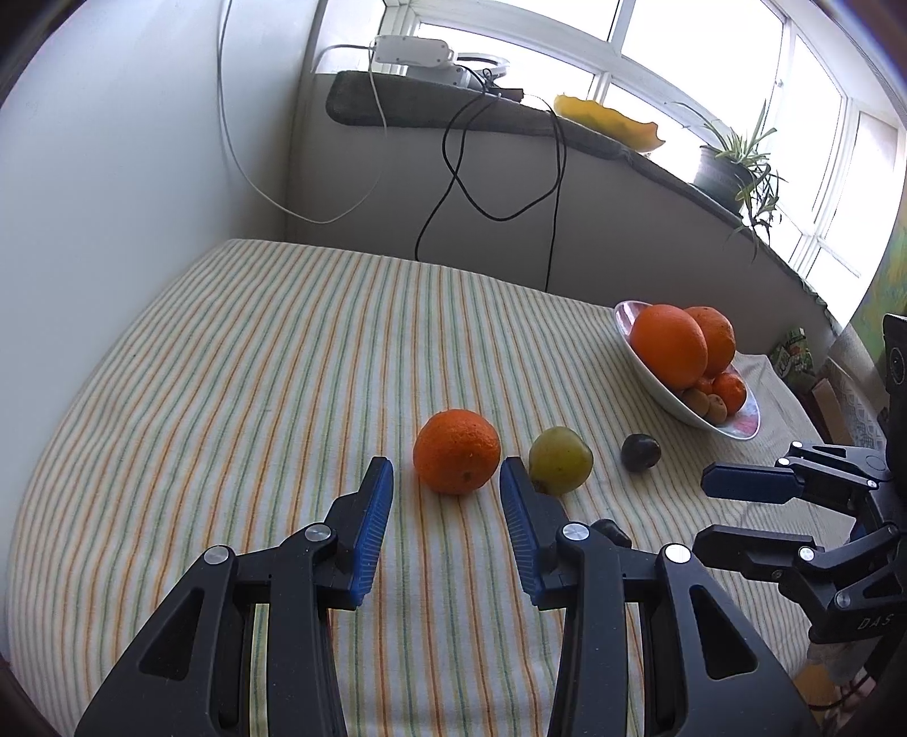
Operator: Suppose the small orange fruit at [458, 446] is centered in the frame; which way should the camera turn to center the tiny orange fruit at [716, 326] instead, right or left?
Robot: Right.
Operator: If someone said the tiny orange fruit at [716, 326] is to the right of the small orange fruit at [458, 446] in this photo, would they be right?
Robot: Yes.
Operator: Towing the tiny orange fruit at [716, 326] and the small orange fruit at [458, 446] away from the lens together, is the tiny orange fruit at [716, 326] the trailing one?
Robot: No.
